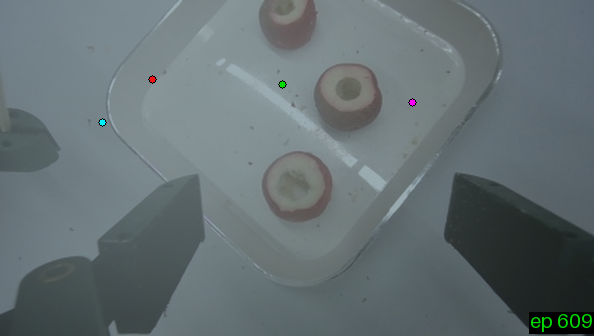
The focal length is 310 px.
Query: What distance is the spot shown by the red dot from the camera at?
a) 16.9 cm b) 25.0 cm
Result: a
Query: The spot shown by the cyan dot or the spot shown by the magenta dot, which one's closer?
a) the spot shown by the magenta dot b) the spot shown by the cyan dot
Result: a
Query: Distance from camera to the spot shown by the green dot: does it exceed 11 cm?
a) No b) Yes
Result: b
